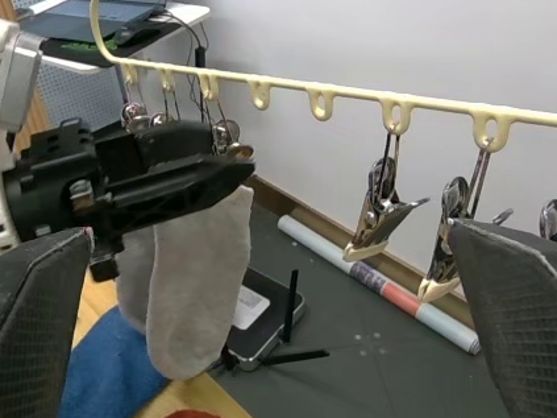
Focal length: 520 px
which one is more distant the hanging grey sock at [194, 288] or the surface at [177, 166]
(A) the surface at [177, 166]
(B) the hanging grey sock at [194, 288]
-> B
